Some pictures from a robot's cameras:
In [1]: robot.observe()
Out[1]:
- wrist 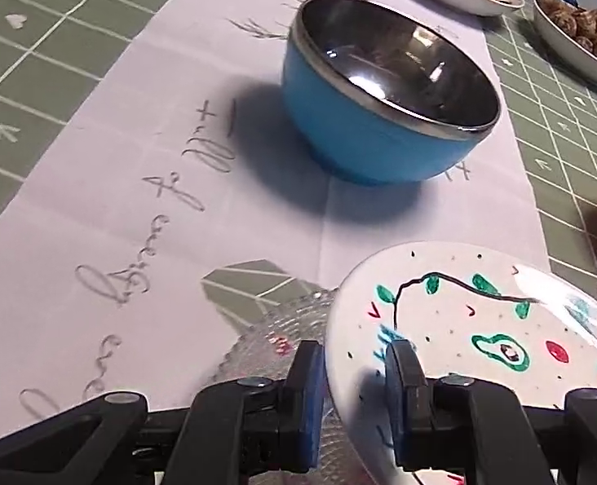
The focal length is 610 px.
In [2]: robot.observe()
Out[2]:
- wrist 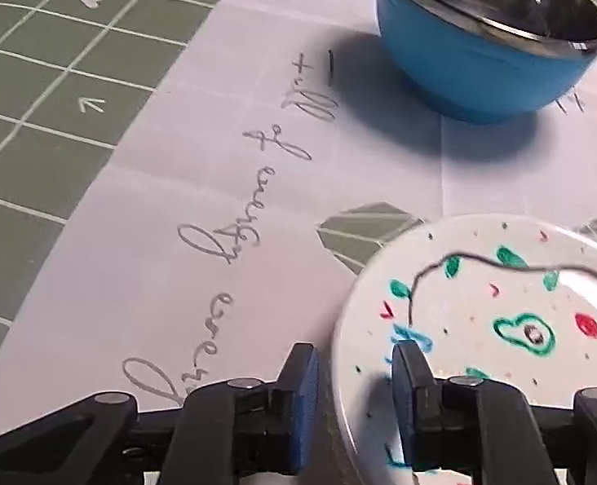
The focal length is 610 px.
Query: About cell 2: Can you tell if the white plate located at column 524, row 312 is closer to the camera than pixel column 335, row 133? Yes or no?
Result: Yes.
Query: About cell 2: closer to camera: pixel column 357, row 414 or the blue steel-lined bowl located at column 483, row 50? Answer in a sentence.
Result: It looks like pixel column 357, row 414 is nearer.
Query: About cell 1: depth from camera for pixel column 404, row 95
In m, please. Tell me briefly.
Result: Depth: 0.374 m.
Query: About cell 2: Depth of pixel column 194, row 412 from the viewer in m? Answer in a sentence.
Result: It's 0.095 m away.
